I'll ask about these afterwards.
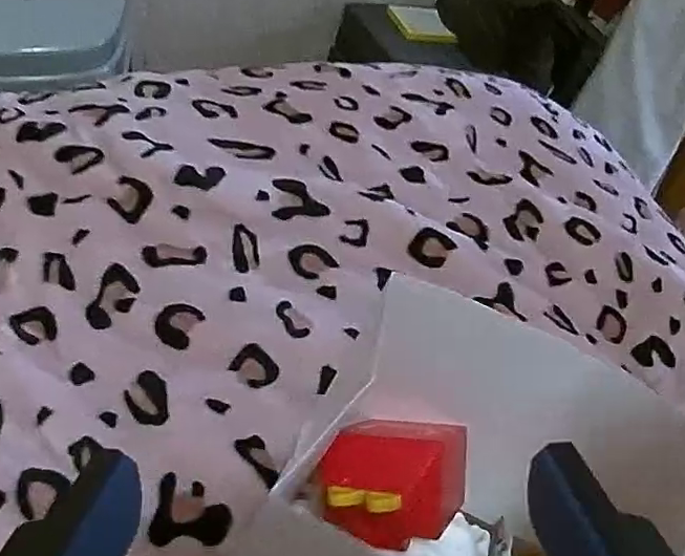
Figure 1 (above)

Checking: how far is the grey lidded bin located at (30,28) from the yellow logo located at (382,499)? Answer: 28.5 in
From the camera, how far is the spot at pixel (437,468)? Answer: 9.6 in
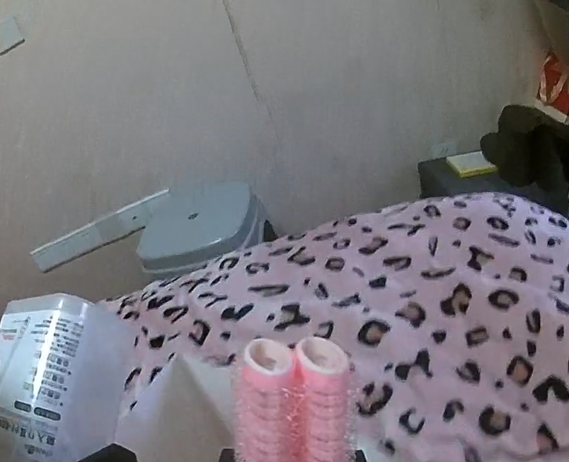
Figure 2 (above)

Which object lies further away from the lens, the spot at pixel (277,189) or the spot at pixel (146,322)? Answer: the spot at pixel (277,189)
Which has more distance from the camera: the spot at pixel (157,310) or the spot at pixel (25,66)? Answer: the spot at pixel (25,66)
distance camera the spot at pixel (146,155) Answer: 45.8 in
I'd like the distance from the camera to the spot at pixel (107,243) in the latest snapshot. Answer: 50.2 in
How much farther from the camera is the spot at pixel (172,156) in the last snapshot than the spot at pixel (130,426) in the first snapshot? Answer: 33.1 in
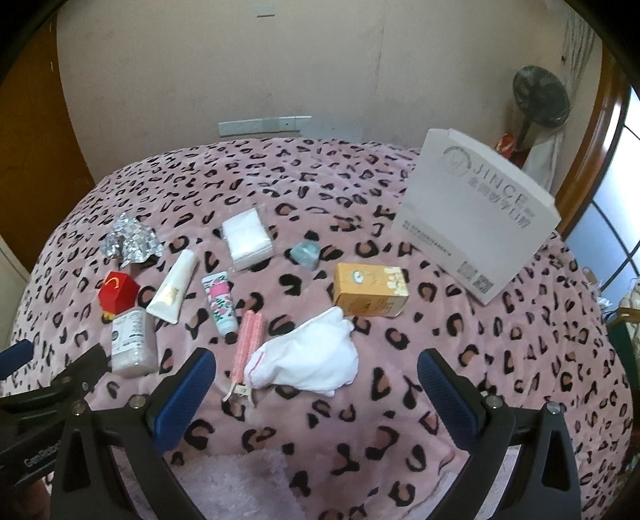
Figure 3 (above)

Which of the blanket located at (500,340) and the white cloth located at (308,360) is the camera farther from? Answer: the blanket
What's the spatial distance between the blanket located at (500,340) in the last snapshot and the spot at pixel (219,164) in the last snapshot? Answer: 26.5 in
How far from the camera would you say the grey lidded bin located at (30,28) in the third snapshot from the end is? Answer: 27.1 in
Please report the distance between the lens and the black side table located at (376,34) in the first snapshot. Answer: 46.6 in
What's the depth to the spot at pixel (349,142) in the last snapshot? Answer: 23.4 in
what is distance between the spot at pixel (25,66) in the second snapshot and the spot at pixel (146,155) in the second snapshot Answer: 17.4 in
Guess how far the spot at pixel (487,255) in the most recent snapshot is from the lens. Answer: 10.5 in
